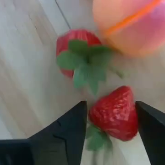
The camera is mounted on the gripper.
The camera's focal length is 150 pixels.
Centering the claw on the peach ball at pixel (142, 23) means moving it 0.010 m right and 0.057 m up.
